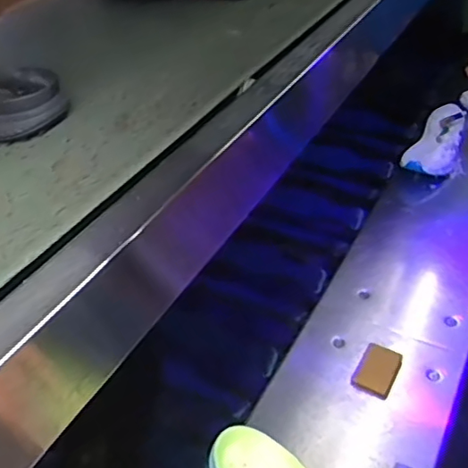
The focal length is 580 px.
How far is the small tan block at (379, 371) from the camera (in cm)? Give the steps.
Endpoints: (387, 348), (366, 392)
Physical size ≈ 7.0 cm
Size in the image = √((387 − 366)² + (392 − 348)²) = 49 px
Distance from the camera = focal length × physical size ÷ size in the image = 580 × 7.0 ÷ 49 = 82.9 cm
